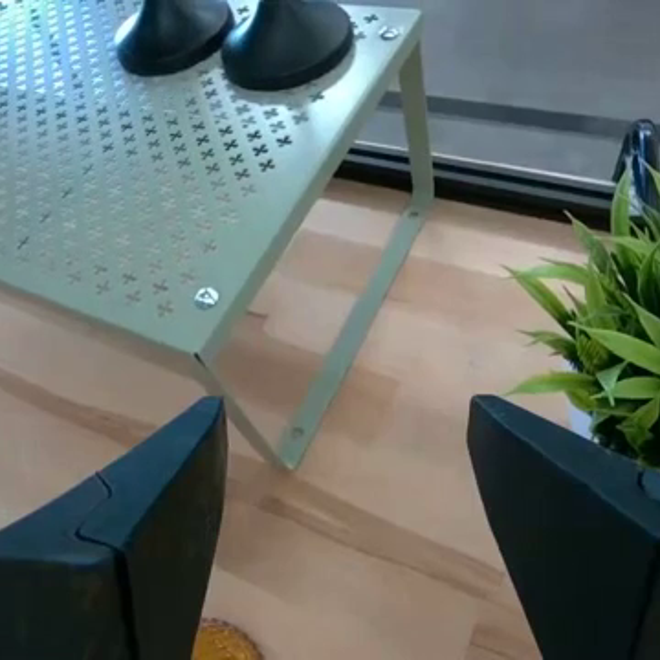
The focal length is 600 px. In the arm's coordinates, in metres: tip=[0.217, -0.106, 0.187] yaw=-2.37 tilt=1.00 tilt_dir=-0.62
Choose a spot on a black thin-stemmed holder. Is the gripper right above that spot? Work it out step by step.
Black thin-stemmed holder: at (290, 44)
Where the gripper would land: (440, 618)
Gap right in the image ≈ -0.028 m
Gap up in the image ≈ 0.220 m
Image right, in the arm's axes = (cos(yaw), sin(yaw)) = (cos(-2.37), sin(-2.37)) = (-0.717, -0.697)
Image up, in the arm's axes = (-sin(yaw), cos(yaw)) = (0.697, -0.717)
Move = gap right · image right + gap up · image up = -0.028 · (-0.717, -0.697) + 0.220 · (0.697, -0.717) = (0.173, -0.138) m
Target = tip + move = (0.217, -0.106) + (0.173, -0.138) = (0.390, -0.244) m
Length of the move = √(0.173² + (-0.138)²) = 0.221 m
Lined up (within 0.02 m)? 0.221 ≥ 0.02, so no
